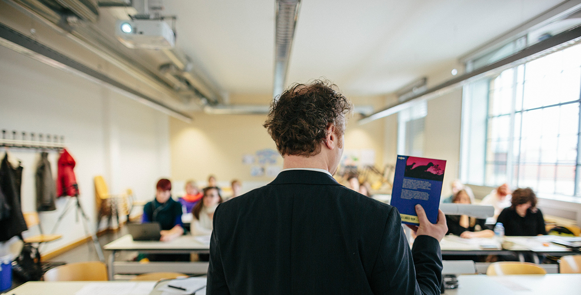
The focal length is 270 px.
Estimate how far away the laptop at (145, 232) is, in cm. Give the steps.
Endpoints: (128, 230), (160, 230)
True size ≈ 37.4 cm
Size in pixels = 160 - 128 = 32 px
Depth = focal length · true size / size in pixels = 270 · 37.4 / 32 = 315.6 cm
